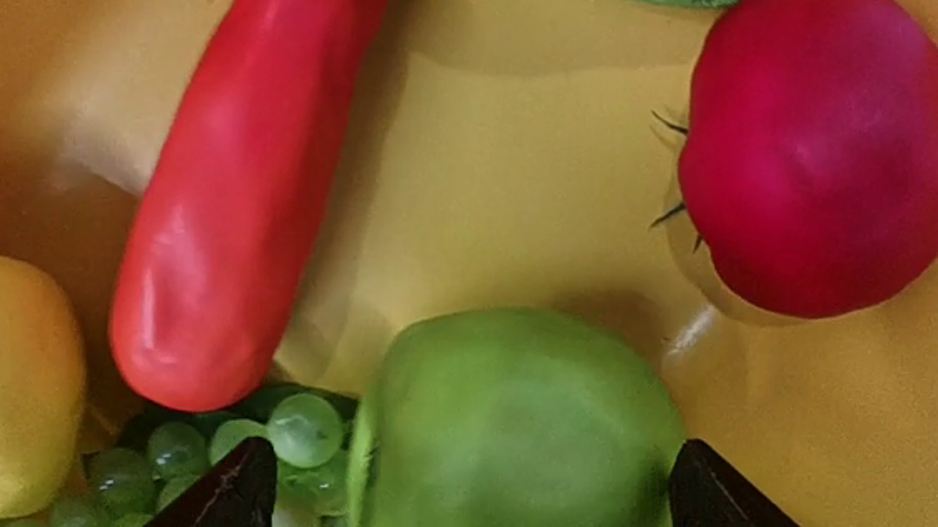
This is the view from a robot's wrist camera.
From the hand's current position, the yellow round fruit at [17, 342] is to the left.
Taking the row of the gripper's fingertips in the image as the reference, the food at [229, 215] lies above it.
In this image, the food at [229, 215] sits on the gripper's left.
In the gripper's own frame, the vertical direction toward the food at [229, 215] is up.
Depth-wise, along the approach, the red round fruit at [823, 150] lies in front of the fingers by 3.1 centimetres.
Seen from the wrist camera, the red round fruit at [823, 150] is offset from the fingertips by 7.0 centimetres to the right.
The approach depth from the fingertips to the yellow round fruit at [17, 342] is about 0.9 centimetres.
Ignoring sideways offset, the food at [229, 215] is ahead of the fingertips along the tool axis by 3.3 centimetres.
